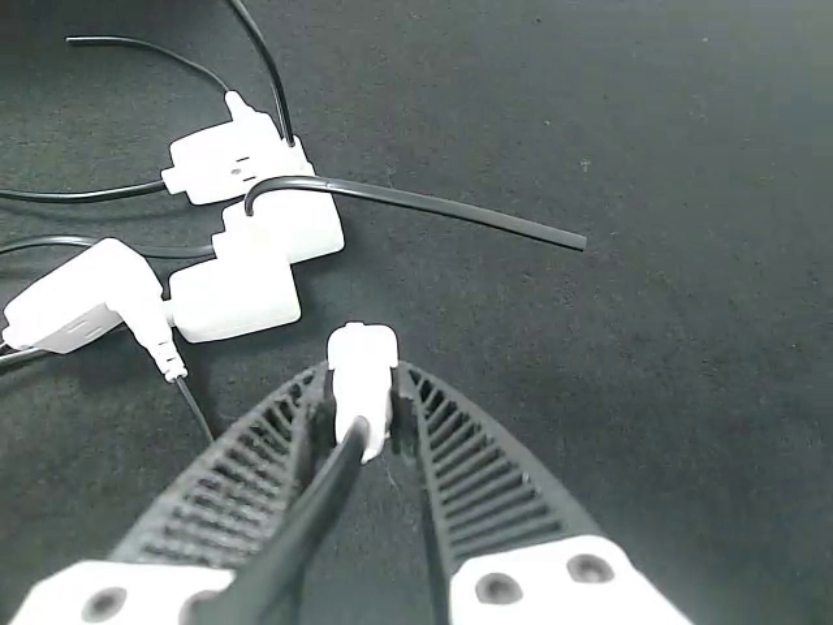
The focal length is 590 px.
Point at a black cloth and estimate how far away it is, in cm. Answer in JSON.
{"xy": [657, 363], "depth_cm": 24.0}
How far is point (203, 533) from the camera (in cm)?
8.3
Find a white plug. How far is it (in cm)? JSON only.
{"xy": [224, 159], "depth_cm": 26.7}
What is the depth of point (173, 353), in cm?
22.2
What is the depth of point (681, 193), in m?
0.28
